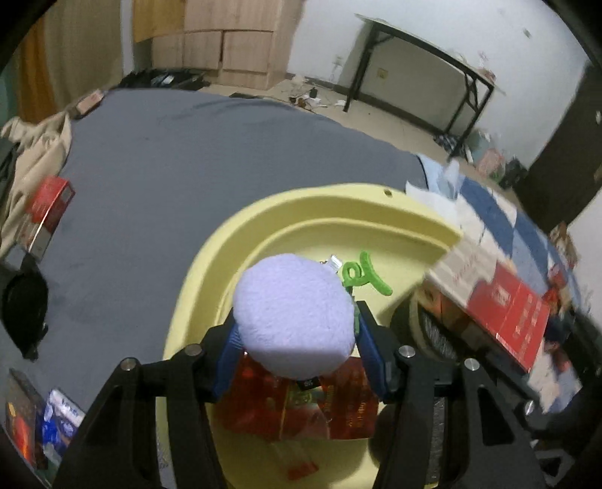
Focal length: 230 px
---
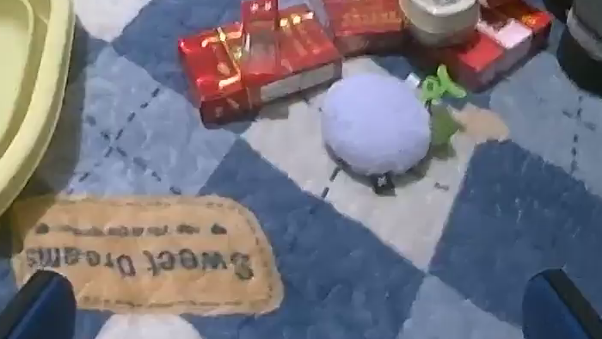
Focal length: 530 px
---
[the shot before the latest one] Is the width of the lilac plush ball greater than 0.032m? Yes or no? yes
